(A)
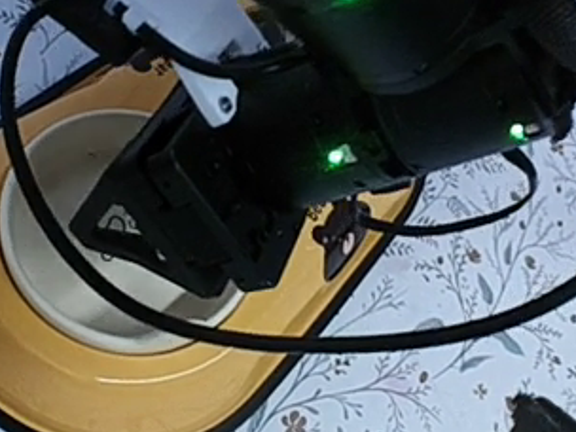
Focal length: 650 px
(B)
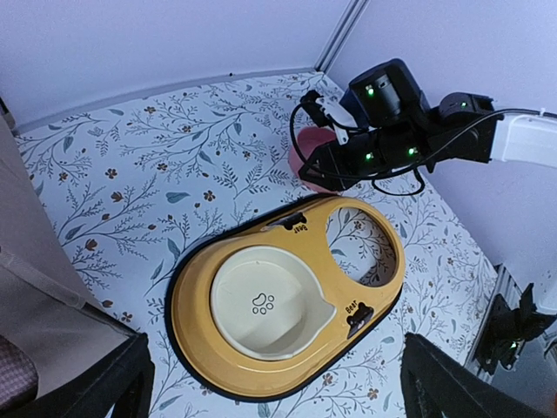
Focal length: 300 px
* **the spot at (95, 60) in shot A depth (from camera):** 386 millimeters
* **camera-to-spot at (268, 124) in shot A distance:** 211 millimeters
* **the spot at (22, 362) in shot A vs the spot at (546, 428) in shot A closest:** the spot at (546, 428) in shot A
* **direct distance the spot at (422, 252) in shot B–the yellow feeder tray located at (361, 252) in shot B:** 149 millimeters
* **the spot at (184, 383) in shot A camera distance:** 288 millimeters
